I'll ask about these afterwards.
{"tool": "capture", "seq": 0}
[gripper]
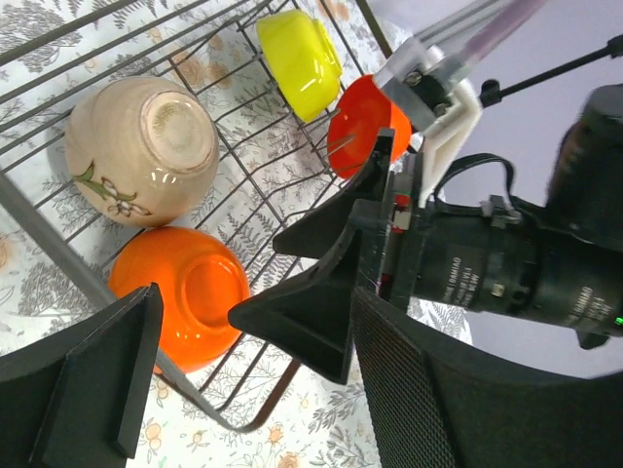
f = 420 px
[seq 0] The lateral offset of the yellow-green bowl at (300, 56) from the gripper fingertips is 0.040 m to the right.
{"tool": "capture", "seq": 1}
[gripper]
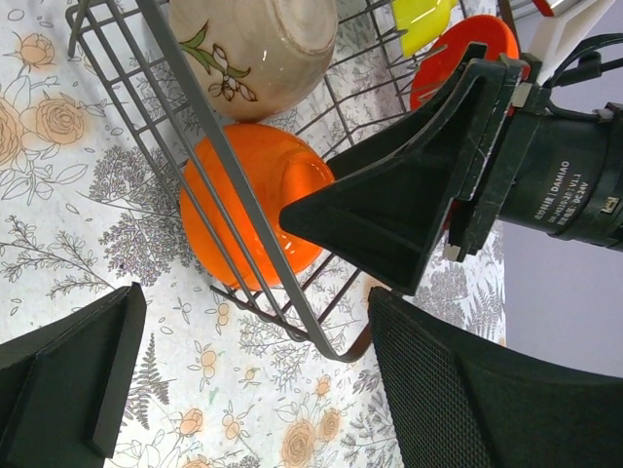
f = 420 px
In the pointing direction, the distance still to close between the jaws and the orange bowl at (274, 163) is 0.115 m.
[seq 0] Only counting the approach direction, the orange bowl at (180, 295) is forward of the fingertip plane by 0.071 m.
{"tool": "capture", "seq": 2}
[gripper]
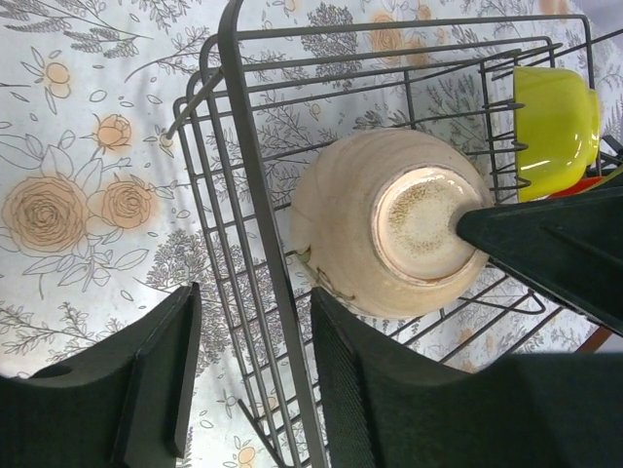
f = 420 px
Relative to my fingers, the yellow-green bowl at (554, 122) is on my right.
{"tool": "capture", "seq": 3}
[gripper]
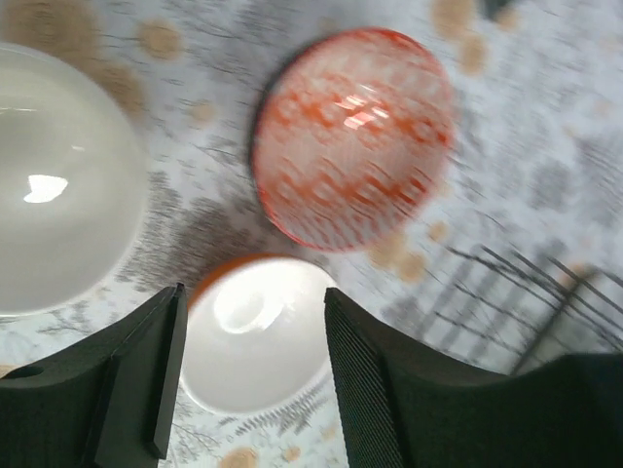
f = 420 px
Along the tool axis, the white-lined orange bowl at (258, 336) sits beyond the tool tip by 0.063 m.
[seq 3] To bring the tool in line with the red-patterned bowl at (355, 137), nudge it right.
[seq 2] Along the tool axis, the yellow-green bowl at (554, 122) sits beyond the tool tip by 0.180 m.
